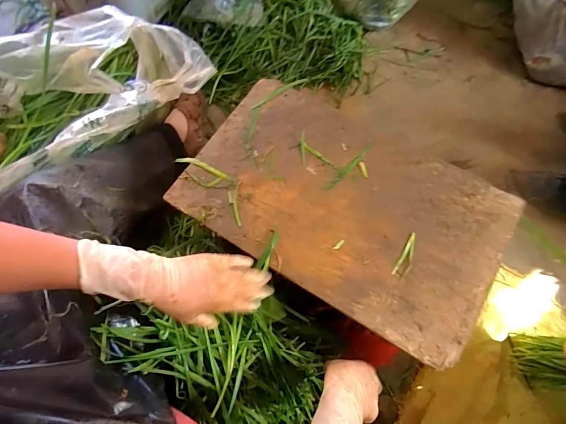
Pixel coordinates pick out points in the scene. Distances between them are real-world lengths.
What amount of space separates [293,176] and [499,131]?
0.813 m

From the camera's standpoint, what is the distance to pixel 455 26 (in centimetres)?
117.5

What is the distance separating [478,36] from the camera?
3.808 feet

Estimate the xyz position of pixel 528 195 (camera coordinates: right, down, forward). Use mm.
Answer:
(667, -45, 906)

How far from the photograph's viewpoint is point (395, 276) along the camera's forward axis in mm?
481

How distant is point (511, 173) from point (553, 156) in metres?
0.143

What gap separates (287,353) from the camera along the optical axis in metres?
0.535

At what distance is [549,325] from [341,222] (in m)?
0.625

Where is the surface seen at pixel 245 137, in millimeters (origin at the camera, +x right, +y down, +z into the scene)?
(-64, -125, 565)

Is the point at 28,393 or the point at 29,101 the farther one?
the point at 29,101

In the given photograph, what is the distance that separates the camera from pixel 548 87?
1.070 m

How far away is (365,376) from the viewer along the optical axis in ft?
1.498

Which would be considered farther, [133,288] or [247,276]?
[247,276]

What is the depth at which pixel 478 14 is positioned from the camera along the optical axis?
1.208 m

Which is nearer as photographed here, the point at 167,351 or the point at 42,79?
the point at 167,351

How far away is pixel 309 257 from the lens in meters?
0.491

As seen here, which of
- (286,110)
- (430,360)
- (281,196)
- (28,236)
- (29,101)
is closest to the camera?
(28,236)

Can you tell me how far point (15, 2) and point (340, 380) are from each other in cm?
158.0

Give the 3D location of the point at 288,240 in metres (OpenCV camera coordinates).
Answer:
(0.008, 0.042, 0.500)

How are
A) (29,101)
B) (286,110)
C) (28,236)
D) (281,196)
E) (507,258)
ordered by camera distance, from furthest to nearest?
(507,258), (29,101), (286,110), (281,196), (28,236)

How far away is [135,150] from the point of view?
0.667m

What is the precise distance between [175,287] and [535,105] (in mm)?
1211

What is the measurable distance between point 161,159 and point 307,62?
0.569m
